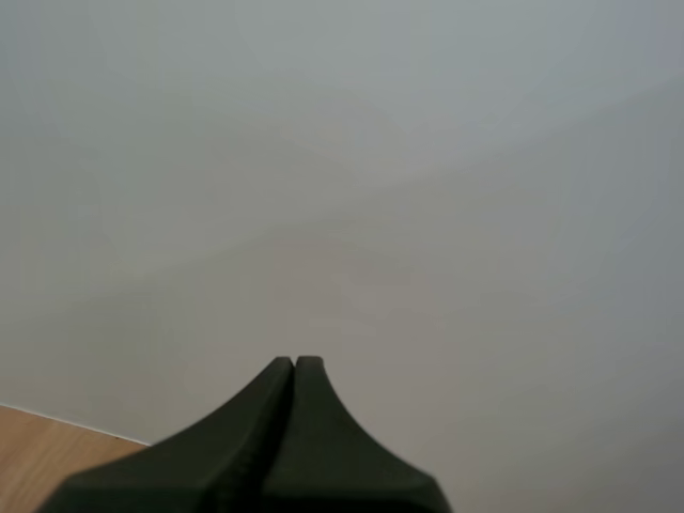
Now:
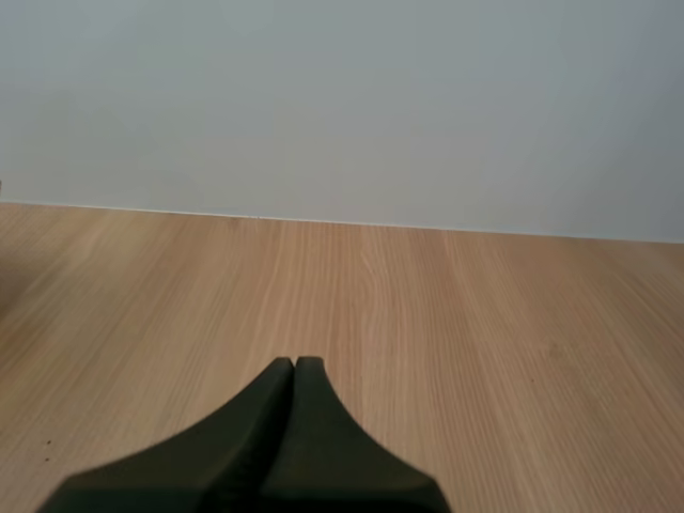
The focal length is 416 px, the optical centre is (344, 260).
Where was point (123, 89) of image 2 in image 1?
[96, 338]
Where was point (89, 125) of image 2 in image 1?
[54, 355]
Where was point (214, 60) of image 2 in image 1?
[192, 341]
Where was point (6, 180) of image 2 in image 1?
out of view
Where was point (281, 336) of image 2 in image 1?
out of view
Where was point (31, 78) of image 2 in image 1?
[7, 310]
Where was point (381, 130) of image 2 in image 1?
hidden
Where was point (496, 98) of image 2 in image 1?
[465, 430]
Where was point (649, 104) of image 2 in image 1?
[614, 466]
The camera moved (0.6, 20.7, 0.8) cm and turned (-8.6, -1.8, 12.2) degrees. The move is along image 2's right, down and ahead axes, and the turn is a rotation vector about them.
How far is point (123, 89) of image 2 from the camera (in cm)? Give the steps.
Same point in image 1: (96, 338)
Lens distortion: small
Corrected for the turn = (96, 338) rotated by (8.6, 1.8, -12.2) degrees = (134, 321)
Parallax in y = 321 - 89 = 232 px
Pixels from centre = 321 - 260 = 61 px
Depth = (focal length × move down - pixels from centre × move ahead) / parallax = (416 × 20.7 - 61 × 0.8) / 232 = (8611.2 - 48.8) / 232 = 8562.4 / 232 = 36.9 cm
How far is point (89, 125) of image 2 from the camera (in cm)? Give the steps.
Same point in image 1: (54, 355)
Lens distortion: small
Corrected for the turn = (54, 355) rotated by (8.6, 1.8, -12.2) degrees = (100, 344)
Parallax in y = 344 - 125 = 219 px
Pixels from centre = 344 - 260 = 84 px
Depth = (focal length × move down - pixels from centre × move ahead) / parallax = (416 × 20.7 - 84 × 0.8) / 219 = (8611.2 - 67.2) / 219 = 8544 / 219 = 39.0 cm
